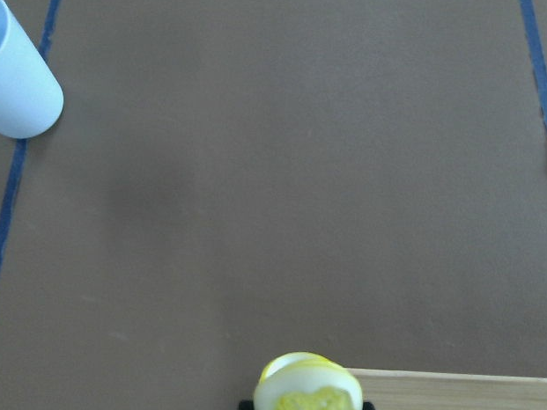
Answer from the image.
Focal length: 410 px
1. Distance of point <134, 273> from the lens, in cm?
28.0 cm from the camera.
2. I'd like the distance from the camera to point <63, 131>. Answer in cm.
Looks like 31.3 cm.
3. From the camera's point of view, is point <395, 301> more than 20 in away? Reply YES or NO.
NO
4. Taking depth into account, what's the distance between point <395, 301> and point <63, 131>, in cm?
About 27.4 cm.
